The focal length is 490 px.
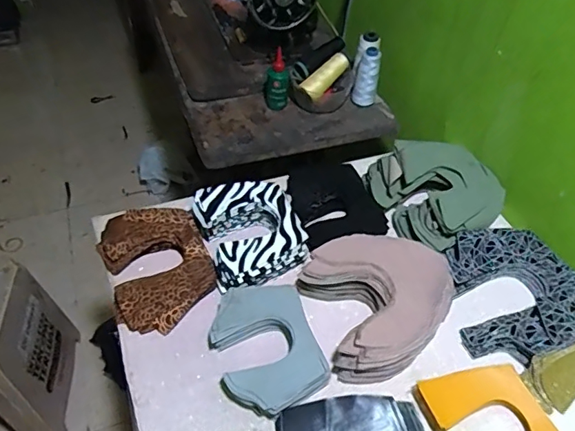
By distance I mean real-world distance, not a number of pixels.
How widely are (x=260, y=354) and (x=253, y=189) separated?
241mm

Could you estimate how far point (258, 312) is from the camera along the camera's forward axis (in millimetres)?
606

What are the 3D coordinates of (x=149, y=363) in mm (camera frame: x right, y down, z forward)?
(-170, 183, 602)

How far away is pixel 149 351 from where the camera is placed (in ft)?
2.016

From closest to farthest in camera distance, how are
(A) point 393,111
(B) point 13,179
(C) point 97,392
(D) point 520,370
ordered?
(D) point 520,370 < (A) point 393,111 < (C) point 97,392 < (B) point 13,179

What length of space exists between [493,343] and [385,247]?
0.592 feet

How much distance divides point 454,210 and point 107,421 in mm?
1015

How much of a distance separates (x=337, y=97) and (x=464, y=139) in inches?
9.74

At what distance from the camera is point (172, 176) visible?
1.694m

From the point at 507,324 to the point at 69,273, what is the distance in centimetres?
140.4

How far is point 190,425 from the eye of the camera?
0.553 m

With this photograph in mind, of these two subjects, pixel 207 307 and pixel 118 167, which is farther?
pixel 118 167

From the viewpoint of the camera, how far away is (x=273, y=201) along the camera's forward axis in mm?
718

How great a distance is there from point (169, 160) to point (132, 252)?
100.4 centimetres

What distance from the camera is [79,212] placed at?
1.693 meters

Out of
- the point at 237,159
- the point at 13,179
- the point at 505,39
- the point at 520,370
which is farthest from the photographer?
the point at 13,179

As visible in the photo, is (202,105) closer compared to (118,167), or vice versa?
(202,105)

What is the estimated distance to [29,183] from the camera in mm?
1744

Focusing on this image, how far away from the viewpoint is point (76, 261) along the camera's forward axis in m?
1.614

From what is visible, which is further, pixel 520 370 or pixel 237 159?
pixel 237 159

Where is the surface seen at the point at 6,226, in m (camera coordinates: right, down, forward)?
(-0.914, 0.035, 1.590)

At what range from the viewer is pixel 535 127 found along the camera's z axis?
0.690 meters

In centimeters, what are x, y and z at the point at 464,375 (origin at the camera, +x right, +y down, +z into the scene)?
(21.1, 19.1, 58.2)
